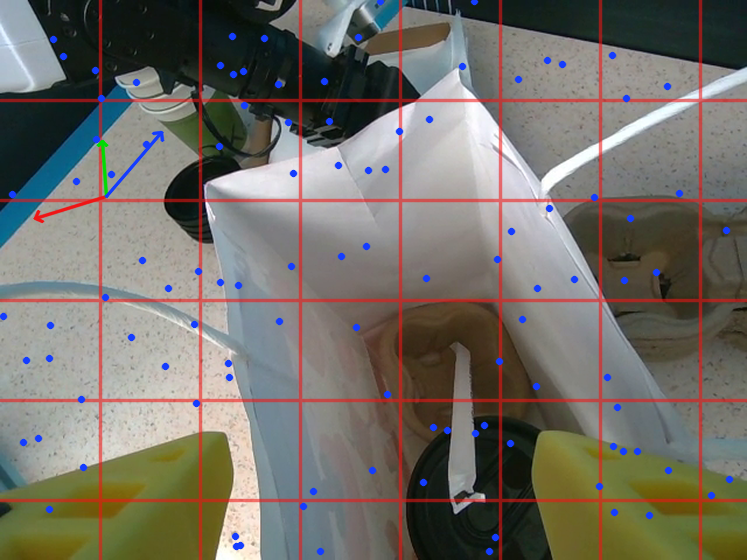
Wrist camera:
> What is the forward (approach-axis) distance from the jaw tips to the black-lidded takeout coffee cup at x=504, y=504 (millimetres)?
75 millimetres
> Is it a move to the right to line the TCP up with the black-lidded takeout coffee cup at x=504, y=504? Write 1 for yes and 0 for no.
1
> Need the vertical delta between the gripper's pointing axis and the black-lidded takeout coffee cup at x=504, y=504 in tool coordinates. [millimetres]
down by 112 millimetres
